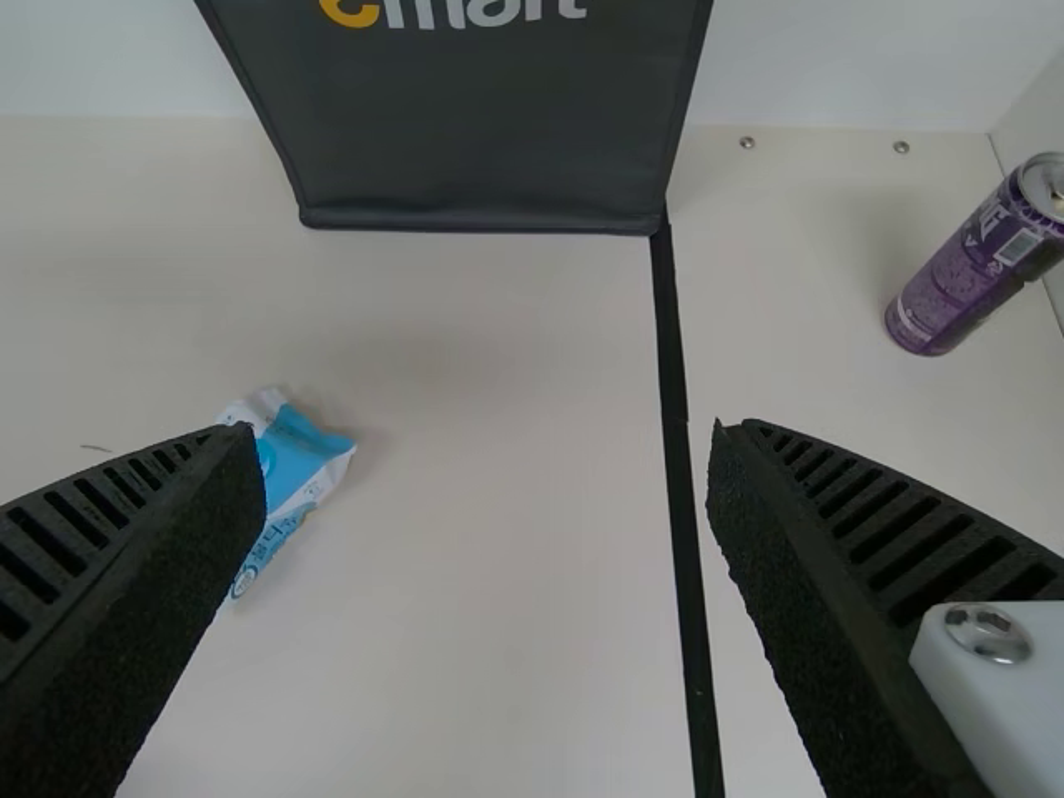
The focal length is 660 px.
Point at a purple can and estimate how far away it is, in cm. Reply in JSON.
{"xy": [1009, 241], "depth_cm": 38.5}
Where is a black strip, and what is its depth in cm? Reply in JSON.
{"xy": [667, 303], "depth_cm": 51.4}
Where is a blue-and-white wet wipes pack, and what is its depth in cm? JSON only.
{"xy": [305, 461], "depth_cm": 40.9}
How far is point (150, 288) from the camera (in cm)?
51.1
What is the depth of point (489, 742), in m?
0.382
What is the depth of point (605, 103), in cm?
43.1
